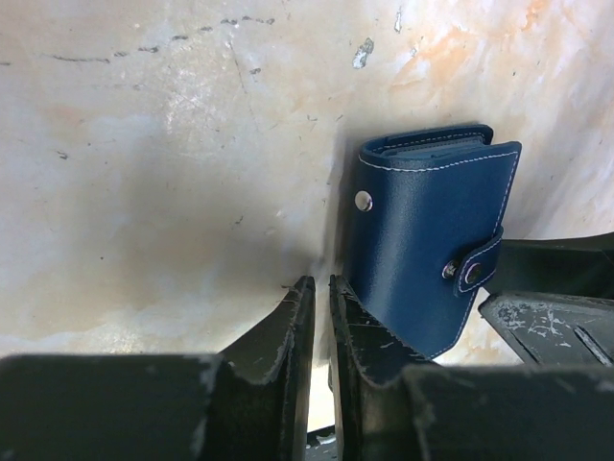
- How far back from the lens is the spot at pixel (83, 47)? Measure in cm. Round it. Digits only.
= 8
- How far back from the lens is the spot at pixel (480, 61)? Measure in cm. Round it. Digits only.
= 15
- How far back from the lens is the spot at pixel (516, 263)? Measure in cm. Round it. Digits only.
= 20
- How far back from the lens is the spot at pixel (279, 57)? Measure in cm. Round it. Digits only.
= 11
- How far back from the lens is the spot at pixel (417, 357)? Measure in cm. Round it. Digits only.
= 8
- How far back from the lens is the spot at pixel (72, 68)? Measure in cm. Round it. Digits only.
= 8
